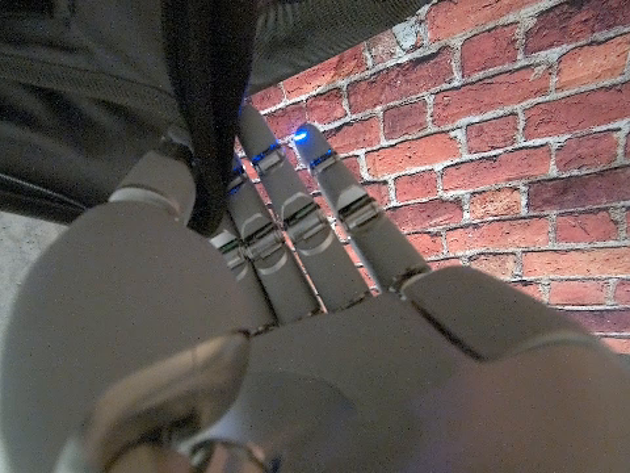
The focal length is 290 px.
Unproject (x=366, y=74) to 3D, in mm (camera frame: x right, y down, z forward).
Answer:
(98, -300, 623)

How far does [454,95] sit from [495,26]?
0.341 feet

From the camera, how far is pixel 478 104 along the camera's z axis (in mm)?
620

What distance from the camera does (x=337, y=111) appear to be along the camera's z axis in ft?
2.16

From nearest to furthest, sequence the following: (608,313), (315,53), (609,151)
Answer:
(315,53)
(609,151)
(608,313)

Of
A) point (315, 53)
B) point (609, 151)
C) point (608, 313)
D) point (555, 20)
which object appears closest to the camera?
point (315, 53)

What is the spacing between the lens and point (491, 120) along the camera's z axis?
0.63 meters

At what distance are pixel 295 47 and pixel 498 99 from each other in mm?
469

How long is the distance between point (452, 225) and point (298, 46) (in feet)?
1.78

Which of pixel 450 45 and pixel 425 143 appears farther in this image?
pixel 425 143

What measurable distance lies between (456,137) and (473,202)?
0.14 m

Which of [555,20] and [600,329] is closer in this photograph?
[555,20]

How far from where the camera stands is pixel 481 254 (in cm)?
72.9

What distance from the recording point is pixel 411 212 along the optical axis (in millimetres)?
723

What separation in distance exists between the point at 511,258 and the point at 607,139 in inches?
9.45

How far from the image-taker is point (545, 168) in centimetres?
64.6

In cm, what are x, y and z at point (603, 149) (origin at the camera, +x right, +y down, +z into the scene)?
(50.1, -14.1, 61.9)

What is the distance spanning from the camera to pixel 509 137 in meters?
0.63

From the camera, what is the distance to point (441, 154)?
663 mm

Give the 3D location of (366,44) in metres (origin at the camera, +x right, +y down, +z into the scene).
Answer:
(0.094, -0.343, 0.601)

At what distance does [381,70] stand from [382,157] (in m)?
0.16

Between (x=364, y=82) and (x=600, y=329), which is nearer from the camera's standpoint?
(x=364, y=82)

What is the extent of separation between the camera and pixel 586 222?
25.88 inches
